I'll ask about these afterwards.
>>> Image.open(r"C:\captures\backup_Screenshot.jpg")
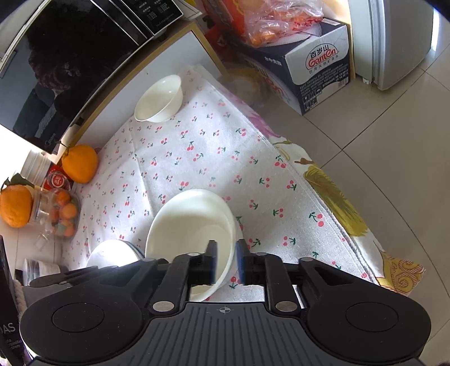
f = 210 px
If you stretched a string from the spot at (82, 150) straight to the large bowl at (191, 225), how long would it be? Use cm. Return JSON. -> {"result_cm": 38.5}
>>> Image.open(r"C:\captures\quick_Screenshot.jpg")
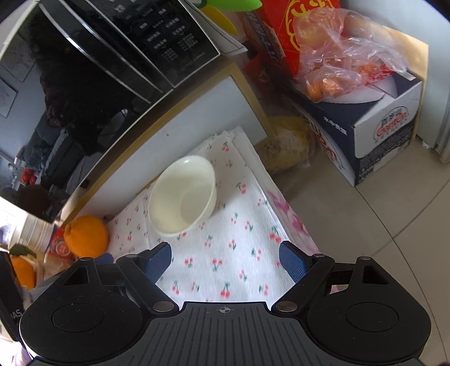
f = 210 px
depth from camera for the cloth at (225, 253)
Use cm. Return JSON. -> {"result_cm": 24.9}
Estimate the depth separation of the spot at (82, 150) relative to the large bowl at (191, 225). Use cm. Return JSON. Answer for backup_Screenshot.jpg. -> {"result_cm": 19.5}
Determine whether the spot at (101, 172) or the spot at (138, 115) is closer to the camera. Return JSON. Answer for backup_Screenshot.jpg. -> {"result": "spot at (138, 115)"}
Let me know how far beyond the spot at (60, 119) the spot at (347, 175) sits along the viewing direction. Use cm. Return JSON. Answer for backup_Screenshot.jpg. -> {"result_cm": 15.2}
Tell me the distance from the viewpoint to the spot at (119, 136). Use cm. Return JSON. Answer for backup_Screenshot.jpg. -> {"result_cm": 45.0}
